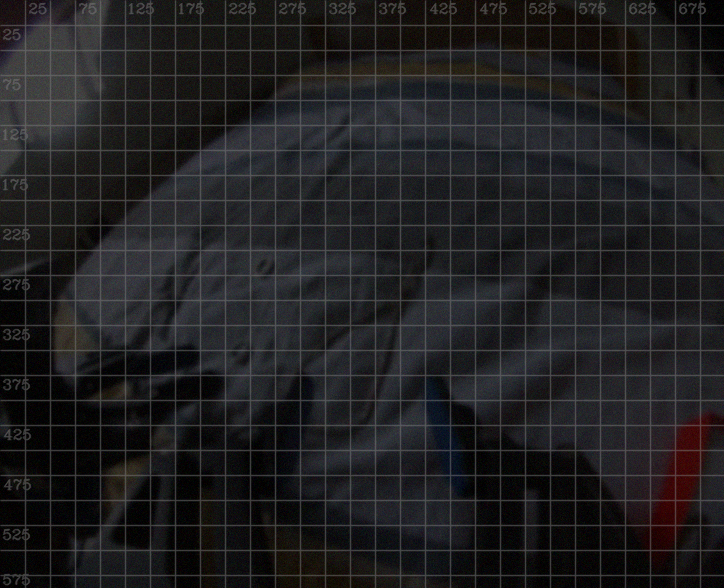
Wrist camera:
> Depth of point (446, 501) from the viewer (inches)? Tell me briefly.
4.7 in.
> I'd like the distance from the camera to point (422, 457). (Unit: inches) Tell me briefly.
The camera is 5.3 in from point (422, 457).
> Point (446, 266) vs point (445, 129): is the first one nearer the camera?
Yep
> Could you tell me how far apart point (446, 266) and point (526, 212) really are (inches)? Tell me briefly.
~4.5 in
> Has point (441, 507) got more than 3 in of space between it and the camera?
Yep
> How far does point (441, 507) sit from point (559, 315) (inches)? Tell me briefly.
Just about 5.8 in.
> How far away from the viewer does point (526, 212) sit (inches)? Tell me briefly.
9.0 in from the camera.
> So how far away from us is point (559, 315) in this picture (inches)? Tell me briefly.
Roughly 6.4 in.
